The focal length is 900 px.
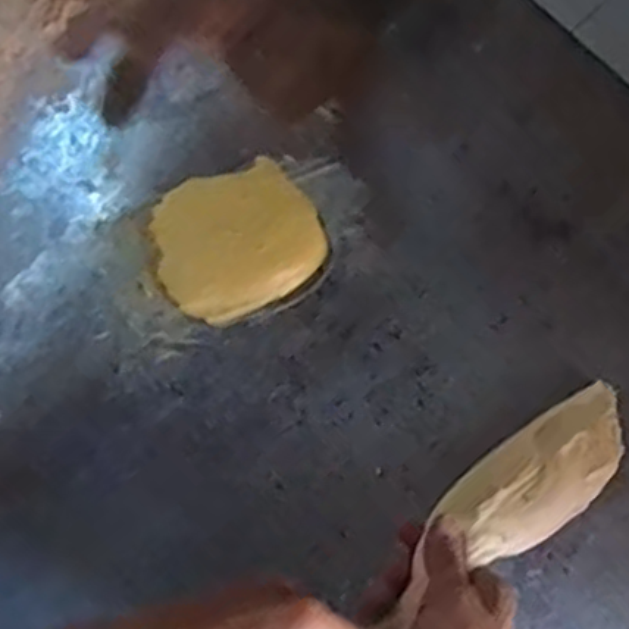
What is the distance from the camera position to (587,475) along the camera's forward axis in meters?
0.556

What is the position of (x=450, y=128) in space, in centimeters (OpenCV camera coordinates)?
(10.2, -13.4, 67.8)

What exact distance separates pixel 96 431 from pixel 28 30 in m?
0.305

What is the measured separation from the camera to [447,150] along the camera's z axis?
67.2 cm

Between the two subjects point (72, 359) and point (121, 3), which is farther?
point (121, 3)

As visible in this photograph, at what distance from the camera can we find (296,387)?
23.81 inches

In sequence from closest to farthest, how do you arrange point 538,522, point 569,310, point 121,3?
1. point 538,522
2. point 569,310
3. point 121,3

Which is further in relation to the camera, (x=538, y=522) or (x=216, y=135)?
(x=216, y=135)

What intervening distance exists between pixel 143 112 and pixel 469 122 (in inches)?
9.16

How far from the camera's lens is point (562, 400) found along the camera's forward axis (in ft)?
1.906

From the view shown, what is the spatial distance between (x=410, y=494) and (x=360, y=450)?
0.045 metres

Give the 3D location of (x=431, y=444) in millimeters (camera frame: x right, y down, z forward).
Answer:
(77, 85, 581)

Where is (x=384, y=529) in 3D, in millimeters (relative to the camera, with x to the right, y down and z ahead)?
(44, 136, 556)

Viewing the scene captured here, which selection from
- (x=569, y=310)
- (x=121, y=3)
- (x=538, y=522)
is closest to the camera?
(x=538, y=522)

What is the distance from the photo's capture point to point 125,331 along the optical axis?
24.29 inches

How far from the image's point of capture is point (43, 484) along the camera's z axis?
589 mm

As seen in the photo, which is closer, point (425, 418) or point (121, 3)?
point (425, 418)

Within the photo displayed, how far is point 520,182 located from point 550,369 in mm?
145

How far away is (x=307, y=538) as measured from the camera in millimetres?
564

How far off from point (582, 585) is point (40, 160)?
1.523 ft

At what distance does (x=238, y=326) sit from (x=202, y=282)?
3.7cm

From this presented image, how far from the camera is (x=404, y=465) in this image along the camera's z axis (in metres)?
0.576

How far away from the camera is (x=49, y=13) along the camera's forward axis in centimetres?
71.9
